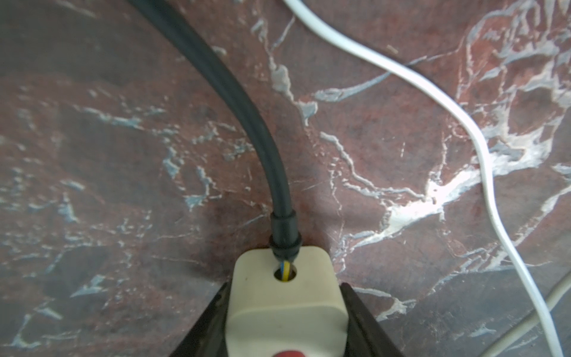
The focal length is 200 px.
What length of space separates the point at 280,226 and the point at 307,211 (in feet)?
0.069

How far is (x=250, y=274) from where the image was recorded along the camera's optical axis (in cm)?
8.1

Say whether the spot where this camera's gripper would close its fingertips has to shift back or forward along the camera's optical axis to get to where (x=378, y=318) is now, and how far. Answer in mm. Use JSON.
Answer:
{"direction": "forward", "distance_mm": 33}

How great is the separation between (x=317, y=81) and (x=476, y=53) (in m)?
0.067

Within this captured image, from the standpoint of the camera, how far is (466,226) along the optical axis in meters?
0.113

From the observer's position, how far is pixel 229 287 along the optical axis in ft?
0.294

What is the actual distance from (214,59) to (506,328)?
0.879ft

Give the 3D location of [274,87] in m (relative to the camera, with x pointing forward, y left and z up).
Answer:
(0.072, 0.004, 0.031)

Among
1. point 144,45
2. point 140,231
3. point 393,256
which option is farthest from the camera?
point 393,256

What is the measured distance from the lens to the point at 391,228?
4.11 inches

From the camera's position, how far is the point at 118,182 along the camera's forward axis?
0.074 metres

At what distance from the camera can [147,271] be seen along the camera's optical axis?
3.50 inches

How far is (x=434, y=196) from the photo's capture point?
0.334 ft

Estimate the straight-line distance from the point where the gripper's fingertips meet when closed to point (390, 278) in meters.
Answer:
0.065

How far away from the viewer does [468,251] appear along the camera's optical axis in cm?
12.1

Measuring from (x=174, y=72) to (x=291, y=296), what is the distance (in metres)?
0.083

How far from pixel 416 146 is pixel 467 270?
0.096 meters

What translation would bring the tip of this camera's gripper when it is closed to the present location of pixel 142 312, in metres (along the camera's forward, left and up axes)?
(0.001, 0.069, -0.010)

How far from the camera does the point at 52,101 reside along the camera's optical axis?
0.206 feet

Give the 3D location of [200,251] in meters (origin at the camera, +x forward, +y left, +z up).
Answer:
(0.090, 0.038, -0.031)

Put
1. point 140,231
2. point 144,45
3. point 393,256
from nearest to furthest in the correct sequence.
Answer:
1. point 144,45
2. point 140,231
3. point 393,256

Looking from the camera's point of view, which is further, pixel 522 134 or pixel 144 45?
pixel 522 134

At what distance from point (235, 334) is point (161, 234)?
4.8 centimetres

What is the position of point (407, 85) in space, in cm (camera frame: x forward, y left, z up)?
(8.0, -4.9, 3.5)

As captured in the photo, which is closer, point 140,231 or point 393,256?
point 140,231

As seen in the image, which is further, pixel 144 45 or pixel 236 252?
pixel 236 252

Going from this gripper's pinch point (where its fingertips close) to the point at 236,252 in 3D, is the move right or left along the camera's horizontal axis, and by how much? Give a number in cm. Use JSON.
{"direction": "left", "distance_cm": 2.3}
